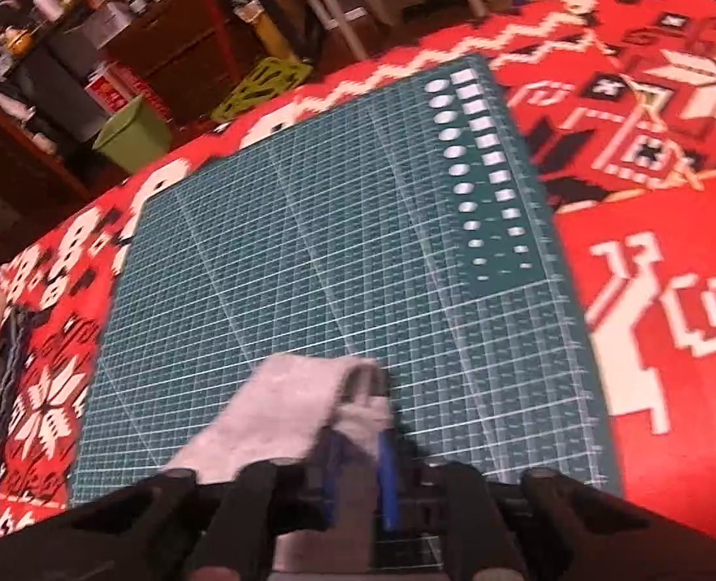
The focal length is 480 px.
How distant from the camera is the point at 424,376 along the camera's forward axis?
18.9cm

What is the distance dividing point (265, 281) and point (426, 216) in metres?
0.095

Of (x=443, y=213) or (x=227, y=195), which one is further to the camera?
(x=227, y=195)

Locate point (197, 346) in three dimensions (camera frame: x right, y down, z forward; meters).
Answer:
(-0.090, 0.031, 0.261)

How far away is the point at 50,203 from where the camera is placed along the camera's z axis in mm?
2240

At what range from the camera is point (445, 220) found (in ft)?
0.745

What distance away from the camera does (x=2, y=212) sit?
8.081 ft

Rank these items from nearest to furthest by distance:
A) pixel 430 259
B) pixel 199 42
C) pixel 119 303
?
pixel 430 259, pixel 119 303, pixel 199 42

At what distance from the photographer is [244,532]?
0.063 meters

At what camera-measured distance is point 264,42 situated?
60.63 inches

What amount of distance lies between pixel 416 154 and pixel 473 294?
10.1 cm

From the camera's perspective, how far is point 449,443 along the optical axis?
16.8cm

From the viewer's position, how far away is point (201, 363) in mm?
251

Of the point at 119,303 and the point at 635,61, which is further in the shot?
the point at 119,303

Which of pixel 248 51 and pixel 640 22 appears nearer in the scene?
pixel 640 22

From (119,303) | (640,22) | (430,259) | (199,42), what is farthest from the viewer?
(199,42)

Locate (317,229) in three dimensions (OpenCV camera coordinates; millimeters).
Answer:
(-22, -34, 266)

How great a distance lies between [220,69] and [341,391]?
1.773 meters

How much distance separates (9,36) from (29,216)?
1.236m

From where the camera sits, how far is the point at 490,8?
126.2cm

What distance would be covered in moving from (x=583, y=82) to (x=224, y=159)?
0.269 meters

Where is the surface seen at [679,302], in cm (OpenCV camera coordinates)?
(12.2, 0.3, 15.4)
